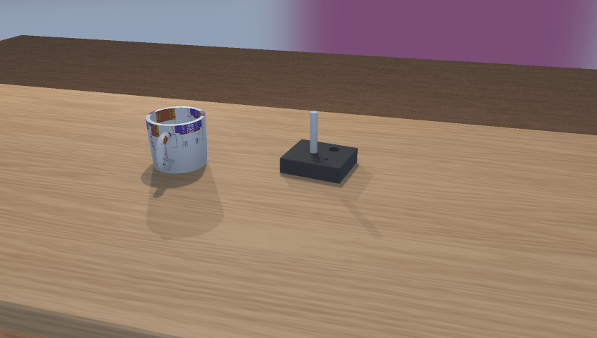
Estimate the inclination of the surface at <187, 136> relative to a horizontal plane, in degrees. Roughly 89 deg
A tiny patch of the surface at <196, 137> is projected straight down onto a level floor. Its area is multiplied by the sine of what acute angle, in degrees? Roughly 1 deg
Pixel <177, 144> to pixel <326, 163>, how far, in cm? Roughly 18 centimeters
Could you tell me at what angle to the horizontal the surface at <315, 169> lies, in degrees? Roughly 90 deg
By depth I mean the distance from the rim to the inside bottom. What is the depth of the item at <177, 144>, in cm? Roughly 6 centimeters
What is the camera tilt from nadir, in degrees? Roughly 65 deg
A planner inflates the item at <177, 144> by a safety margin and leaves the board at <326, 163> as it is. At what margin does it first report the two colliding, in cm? Roughly 9 centimeters
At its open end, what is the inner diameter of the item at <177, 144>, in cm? Roughly 6 centimeters
